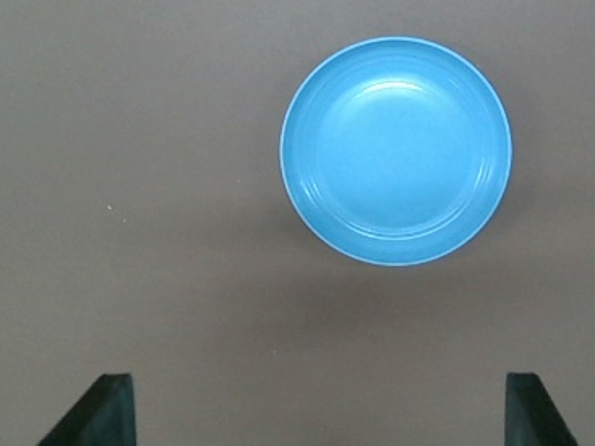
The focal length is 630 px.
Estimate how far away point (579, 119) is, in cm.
55.6
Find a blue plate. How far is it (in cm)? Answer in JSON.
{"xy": [394, 135], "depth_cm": 55.3}
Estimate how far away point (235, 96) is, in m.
0.560
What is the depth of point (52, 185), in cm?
57.3
